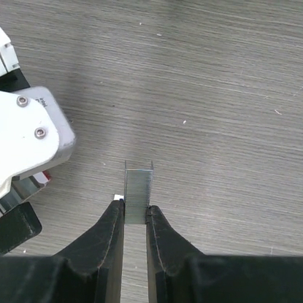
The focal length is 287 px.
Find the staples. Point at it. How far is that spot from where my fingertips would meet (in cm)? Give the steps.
Where the fingertips would meet: pixel (135, 209), depth ≈ 14.9 cm
Staples: pixel (139, 186), depth ≈ 14.3 cm
Ahead = object depth − fingertip depth = 14.3 − 14.9 = -0.6 cm
Right of the fingertips ≈ 0.2 cm
Down from the fingertips ≈ -1.2 cm
Distance = √(ahead² + right² + down²) = √((-0.6)² + 0.2² + (-1.2)²) = 1.4 cm
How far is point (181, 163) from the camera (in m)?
0.291
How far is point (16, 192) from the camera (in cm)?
28.5
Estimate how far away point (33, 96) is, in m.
0.152
